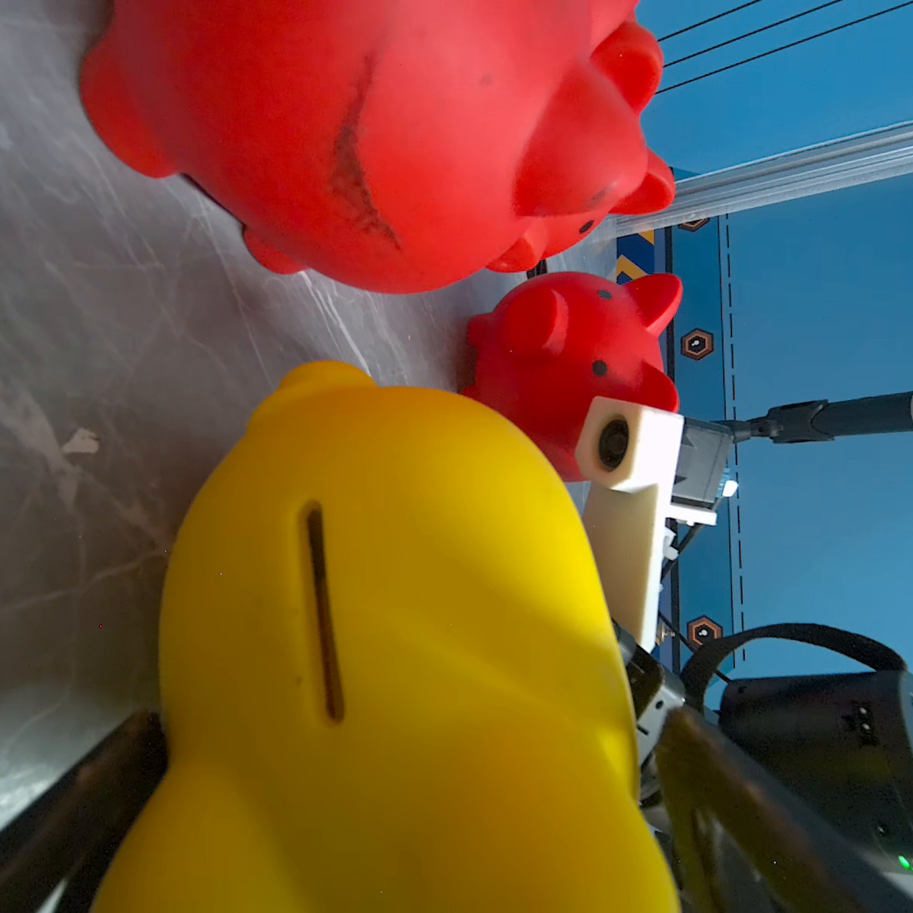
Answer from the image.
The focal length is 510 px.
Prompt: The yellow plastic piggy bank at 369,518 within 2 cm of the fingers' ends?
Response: No

